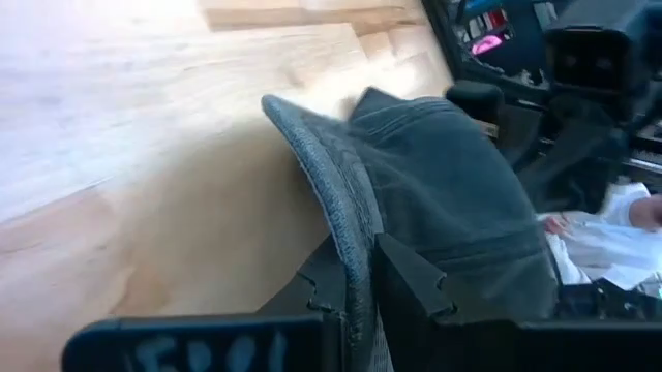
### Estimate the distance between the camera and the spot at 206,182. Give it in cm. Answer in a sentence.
It's about 12.3 cm away.

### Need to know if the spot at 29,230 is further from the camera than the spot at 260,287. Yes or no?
No.

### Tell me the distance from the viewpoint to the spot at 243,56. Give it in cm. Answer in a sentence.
The camera is 15.5 cm from the spot at 243,56.

